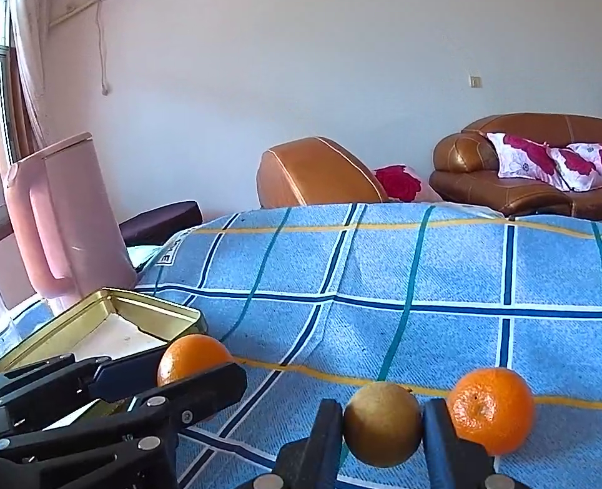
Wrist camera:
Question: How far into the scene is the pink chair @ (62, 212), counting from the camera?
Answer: 39.9cm.

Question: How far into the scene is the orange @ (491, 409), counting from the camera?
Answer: 14.7cm.

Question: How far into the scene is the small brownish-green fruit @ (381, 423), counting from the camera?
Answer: 10.1cm.

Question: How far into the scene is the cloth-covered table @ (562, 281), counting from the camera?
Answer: 23.3cm.

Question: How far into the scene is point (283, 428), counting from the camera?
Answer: 21.0cm.

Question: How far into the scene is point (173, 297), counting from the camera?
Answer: 41.6cm.

